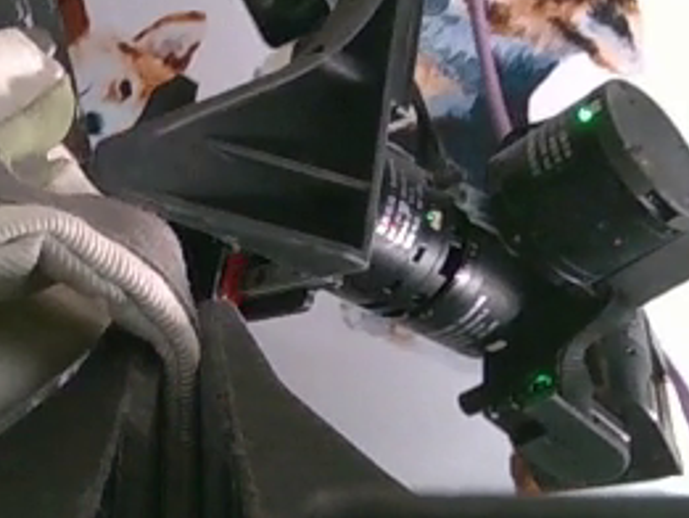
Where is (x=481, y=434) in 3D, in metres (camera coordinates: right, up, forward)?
(0.106, -0.138, 0.860)

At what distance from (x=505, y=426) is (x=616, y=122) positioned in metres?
0.128

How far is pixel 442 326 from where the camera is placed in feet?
1.295

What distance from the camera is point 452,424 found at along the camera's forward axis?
86.2cm

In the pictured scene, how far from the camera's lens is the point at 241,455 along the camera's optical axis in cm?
8.8

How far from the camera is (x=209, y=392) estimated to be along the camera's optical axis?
0.353 feet

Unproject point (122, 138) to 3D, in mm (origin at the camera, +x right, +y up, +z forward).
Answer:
(-58, 32, 267)

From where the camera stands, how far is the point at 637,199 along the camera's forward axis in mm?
355

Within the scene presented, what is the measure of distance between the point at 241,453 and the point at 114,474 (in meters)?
0.011

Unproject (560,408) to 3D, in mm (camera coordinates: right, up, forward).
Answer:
(78, -54, 401)

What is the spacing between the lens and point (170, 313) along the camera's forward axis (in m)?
0.118

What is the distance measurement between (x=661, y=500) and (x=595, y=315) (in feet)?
1.218

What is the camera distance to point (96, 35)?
0.835m

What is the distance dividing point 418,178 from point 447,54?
1.423ft

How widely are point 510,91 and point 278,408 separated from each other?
0.702m

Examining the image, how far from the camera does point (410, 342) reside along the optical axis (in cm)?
85.1

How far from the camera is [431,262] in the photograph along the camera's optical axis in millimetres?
373

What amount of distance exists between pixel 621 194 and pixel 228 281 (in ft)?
0.435
